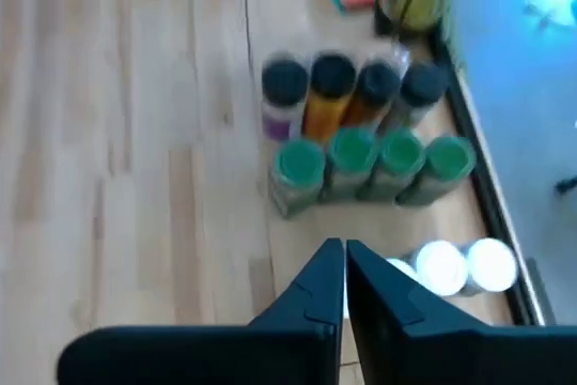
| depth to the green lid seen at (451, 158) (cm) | 31.9 |
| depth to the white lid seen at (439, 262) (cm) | 28.8 |
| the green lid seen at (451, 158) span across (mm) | 46 |
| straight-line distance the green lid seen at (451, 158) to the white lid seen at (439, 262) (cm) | 9.7 |
